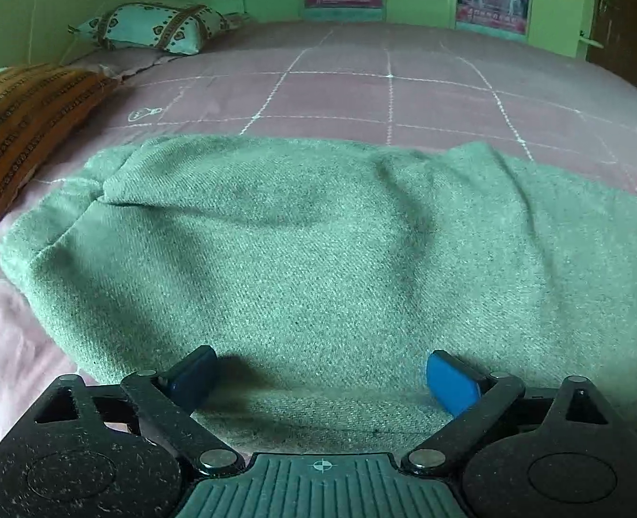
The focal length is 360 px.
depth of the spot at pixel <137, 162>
approx. 19.5cm
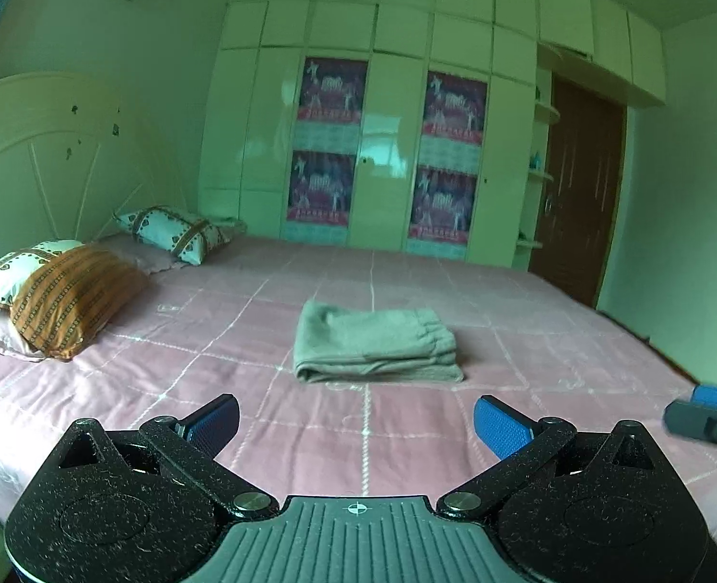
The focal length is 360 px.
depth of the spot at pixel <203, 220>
approx. 125.6cm
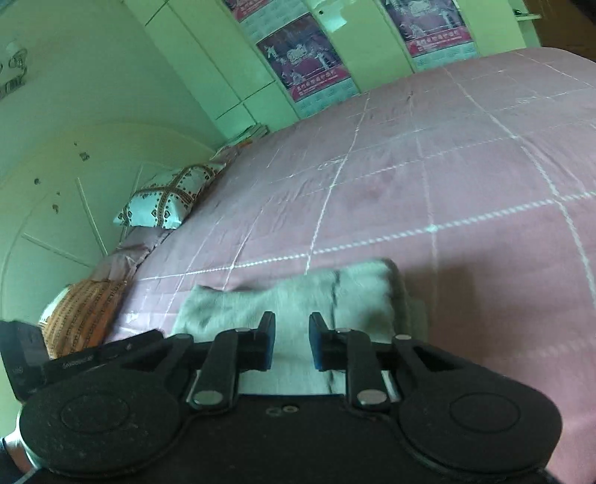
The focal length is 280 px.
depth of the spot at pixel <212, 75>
approx. 148.9cm
